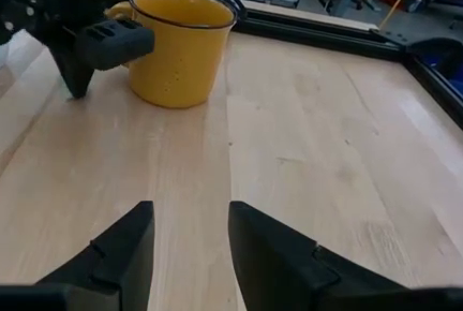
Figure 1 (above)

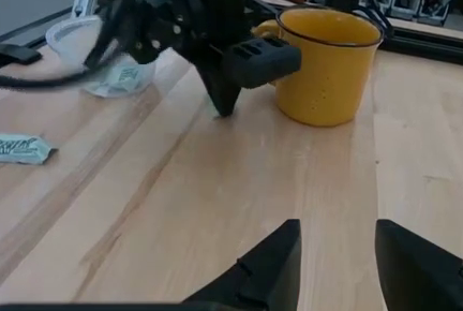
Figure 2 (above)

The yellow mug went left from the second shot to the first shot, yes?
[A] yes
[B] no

[A]

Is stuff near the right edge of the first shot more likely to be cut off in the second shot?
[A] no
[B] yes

[B]

